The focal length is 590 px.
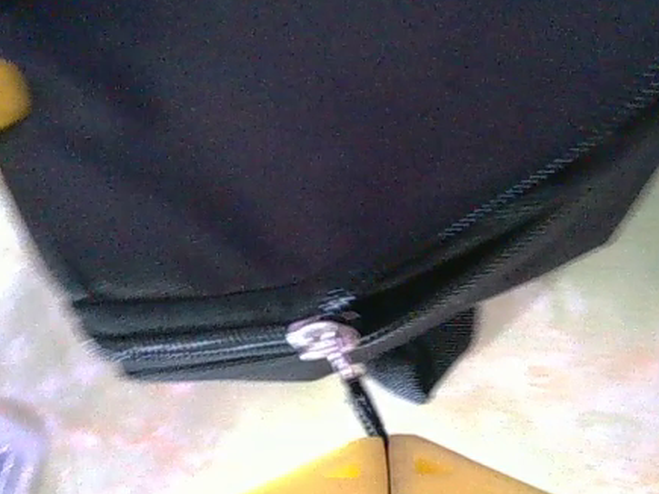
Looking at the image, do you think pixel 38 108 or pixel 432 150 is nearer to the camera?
pixel 432 150

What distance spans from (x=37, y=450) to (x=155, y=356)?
0.194m

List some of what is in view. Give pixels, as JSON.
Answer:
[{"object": "silver slider", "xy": [323, 340]}]

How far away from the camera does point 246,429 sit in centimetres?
24.4

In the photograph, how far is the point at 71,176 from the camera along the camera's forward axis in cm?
16.9

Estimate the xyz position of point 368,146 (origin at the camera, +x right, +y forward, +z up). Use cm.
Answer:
(1.0, 14.9, 2.6)

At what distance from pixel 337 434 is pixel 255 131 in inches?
4.83

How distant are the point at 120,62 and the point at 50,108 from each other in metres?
0.025

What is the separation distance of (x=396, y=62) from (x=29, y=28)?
5.51 inches

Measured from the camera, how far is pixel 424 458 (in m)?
0.083

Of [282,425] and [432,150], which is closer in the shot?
[432,150]

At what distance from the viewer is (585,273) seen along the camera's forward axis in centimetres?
19.2

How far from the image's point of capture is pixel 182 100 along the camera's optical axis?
175 millimetres

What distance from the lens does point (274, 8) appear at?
0.174 metres

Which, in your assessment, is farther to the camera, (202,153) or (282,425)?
(282,425)

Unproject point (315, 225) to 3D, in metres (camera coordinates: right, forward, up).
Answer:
(-0.003, 0.146, 0.005)

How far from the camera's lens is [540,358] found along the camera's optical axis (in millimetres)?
196

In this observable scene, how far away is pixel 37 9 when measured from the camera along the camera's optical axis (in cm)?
21.9
